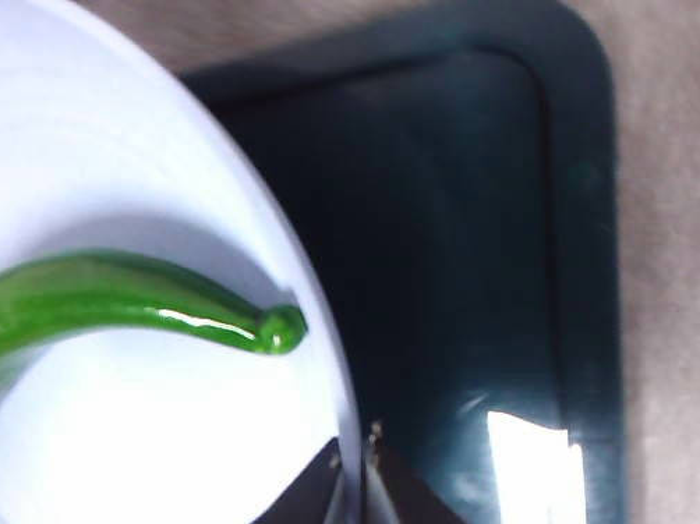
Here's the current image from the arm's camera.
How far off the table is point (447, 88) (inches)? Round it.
Its height is 0 inches.

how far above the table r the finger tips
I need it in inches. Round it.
I'd estimate 2 inches.

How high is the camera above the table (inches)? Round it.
It's 6 inches up.

